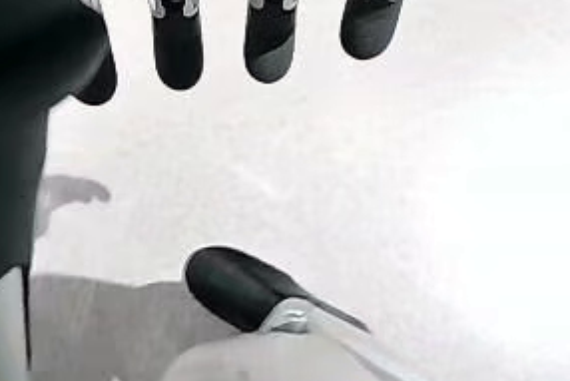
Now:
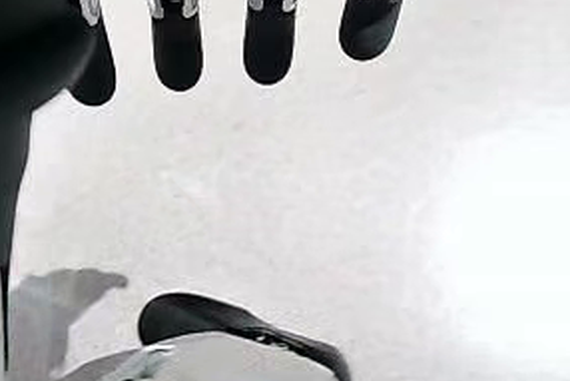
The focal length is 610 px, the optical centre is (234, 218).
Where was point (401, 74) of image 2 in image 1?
[472, 72]
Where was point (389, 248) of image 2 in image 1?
[429, 238]
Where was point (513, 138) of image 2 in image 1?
[568, 152]
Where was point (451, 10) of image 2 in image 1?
[534, 15]
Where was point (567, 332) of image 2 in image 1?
out of view
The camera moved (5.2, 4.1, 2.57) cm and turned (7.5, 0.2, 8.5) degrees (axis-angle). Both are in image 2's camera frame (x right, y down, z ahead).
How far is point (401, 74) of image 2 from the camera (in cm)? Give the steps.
Match in image 1: (472, 72)
Lens distortion: small
With the camera's turn undone = (472, 72) rotated by (-7.5, -0.2, -8.5) degrees = (446, 122)
Disparity in y = 122 − 74 = 48 px
Pixels from centre = 122 − 218 = -96 px
Depth = (focal length × move down − pixels from centre × move ahead) ÷ disparity = (610 × 4.1 − (-96) × 2.57) ÷ 48 = (2501 − (-246.72)) ÷ 48 = 2747.72 ÷ 48 = 57.2 cm
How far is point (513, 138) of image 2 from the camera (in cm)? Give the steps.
Match in image 1: (568, 152)
Lens distortion: small
With the camera's turn undone = (568, 152) rotated by (-7.5, -0.2, -8.5) degrees = (554, 184)
Disparity in y = 184 − 138 = 46 px
Pixels from centre = 184 − 218 = -34 px
Depth = (focal length × move down − pixels from centre × move ahead) ÷ disparity = (610 × 4.1 − (-34) × 2.57) ÷ 46 = (2501 − (-87.38)) ÷ 46 = 2588.38 ÷ 46 = 56.3 cm
